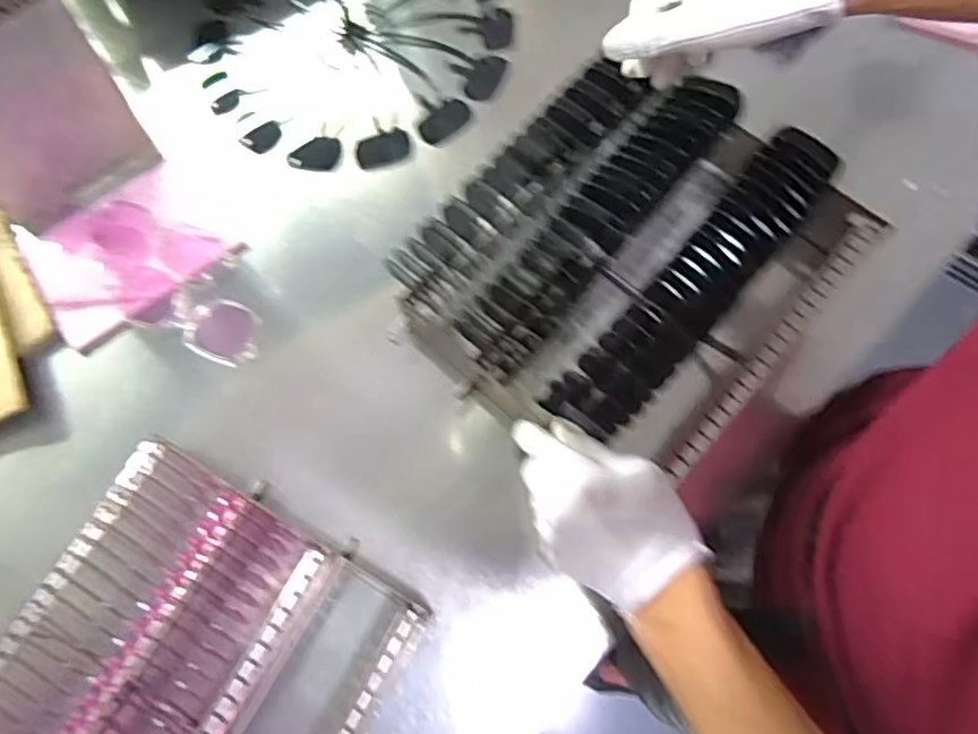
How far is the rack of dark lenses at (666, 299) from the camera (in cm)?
51.6
